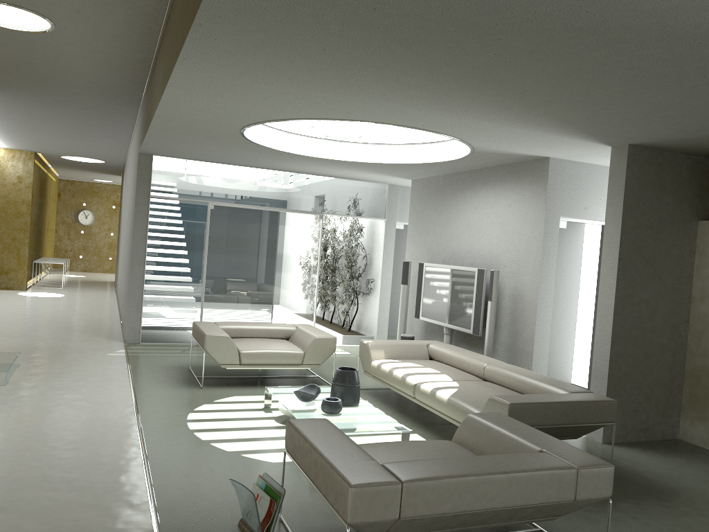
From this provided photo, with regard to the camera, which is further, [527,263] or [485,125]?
[527,263]

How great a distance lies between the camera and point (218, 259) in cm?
911

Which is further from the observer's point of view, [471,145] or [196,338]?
[196,338]

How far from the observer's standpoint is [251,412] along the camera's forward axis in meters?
5.68

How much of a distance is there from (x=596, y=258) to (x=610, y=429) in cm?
214

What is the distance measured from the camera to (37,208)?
15.8 m

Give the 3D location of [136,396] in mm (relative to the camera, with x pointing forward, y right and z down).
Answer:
(5914, -2104, 1257)

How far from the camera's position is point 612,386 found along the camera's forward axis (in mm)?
5556

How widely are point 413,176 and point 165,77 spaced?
4.75 meters

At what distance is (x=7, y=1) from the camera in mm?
4810

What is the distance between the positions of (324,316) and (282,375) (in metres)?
4.99

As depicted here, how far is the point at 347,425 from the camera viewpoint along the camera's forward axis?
479cm

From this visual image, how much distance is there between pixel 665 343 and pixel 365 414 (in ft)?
9.65

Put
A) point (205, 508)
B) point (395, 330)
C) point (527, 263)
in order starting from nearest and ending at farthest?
point (205, 508) → point (527, 263) → point (395, 330)

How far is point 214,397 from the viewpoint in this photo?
6.10 metres

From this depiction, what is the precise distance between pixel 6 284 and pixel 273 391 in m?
11.4

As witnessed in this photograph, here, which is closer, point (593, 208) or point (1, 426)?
point (1, 426)

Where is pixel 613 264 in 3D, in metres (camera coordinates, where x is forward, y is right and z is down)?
(5.55, 2.34, -0.02)

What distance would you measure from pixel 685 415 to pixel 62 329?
8.49m

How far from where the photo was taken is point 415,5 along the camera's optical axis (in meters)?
2.80

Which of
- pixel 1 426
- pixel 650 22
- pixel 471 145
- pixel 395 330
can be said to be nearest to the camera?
pixel 650 22

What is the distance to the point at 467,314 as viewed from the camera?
7292mm

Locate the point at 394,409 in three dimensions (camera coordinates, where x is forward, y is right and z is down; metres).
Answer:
(6.18, 0.40, 1.44)
